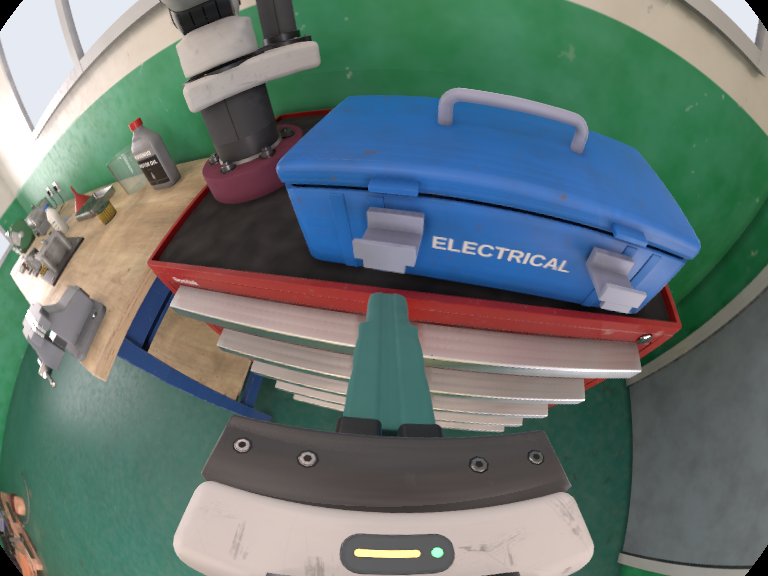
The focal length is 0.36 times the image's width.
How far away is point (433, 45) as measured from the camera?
371 mm

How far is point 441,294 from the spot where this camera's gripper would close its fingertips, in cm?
8.9

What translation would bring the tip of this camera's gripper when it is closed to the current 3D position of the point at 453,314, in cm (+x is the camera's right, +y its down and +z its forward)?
(5.9, 1.2, 7.0)

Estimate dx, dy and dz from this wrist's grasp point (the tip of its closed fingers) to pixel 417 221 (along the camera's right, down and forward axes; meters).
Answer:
(0.021, -0.056, 0.017)

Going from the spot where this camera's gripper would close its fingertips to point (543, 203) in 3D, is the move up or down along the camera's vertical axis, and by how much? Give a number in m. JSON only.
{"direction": "up", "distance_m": 0.065}

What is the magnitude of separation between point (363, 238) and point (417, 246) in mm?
37

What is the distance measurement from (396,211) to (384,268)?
42mm

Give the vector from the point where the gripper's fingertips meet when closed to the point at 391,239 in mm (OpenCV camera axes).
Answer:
(3, -44, 19)

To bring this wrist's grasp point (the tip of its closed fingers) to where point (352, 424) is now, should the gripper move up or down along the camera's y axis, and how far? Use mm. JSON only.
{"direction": "down", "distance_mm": 26}

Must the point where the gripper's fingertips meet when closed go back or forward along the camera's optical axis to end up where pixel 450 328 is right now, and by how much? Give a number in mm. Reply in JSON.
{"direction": "forward", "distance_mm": 89}

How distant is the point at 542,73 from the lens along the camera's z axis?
1.173ft

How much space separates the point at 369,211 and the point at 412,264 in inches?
2.00

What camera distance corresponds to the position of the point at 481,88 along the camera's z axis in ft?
1.39

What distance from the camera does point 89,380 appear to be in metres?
1.12

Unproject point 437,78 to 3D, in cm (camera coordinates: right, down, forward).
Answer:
(10.4, -40.6, 42.7)

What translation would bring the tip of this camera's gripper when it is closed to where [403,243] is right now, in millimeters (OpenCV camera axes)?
(11, -41, 16)

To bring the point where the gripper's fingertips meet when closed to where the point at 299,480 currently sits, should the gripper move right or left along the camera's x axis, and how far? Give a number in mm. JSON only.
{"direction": "left", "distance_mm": 18}

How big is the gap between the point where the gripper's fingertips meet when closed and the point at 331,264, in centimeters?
11.9

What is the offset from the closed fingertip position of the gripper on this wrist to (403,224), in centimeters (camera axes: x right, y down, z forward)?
(1.2, -5.5, 2.2)

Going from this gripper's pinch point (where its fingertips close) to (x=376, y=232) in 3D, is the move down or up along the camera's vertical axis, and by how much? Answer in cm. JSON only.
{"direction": "up", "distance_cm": 5.0}
